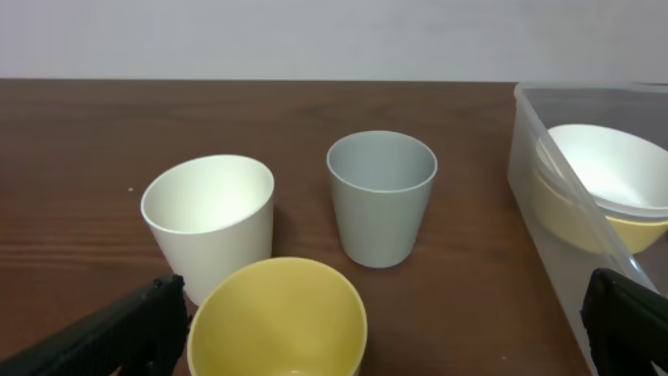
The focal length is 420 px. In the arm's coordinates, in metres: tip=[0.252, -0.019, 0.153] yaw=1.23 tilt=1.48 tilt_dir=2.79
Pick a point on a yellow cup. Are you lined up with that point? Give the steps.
Yellow cup: at (278, 318)
Where the gripper would land, going straight down: below the picture
Gap right in the picture: about -0.045 m
Gap up in the picture: about 0.080 m
Picture right, in the arm's axes = (cos(yaw), sin(yaw)) = (cos(1.23), sin(1.23)) = (0.334, 0.942)
Picture up, in the arm's axes = (-sin(yaw), cos(yaw)) = (-0.942, 0.334)
Move = gap right * picture right + gap up * picture up = -0.045 * (0.334, 0.942) + 0.080 * (-0.942, 0.334) = (-0.090, -0.016) m
New position = tip + move = (0.252, -0.019) + (-0.090, -0.016) = (0.162, -0.035) m
Distance to move = sqrt((-0.090)^2 + (-0.016)^2) = 0.091 m
Lined up (within 0.02 m)? 0.091 >= 0.02, so no
